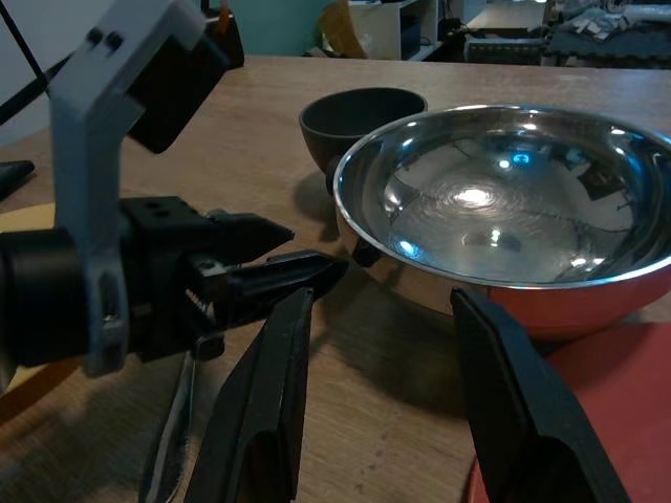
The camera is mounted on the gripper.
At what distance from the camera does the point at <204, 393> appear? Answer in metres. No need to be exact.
approx. 0.20 m
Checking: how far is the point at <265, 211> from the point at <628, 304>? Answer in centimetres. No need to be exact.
approx. 24 cm
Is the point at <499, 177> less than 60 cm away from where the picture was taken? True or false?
true
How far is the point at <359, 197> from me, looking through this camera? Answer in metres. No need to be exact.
approx. 0.24 m
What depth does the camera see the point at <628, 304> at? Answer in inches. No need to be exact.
approx. 6 in
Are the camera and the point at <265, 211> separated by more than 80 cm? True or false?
false
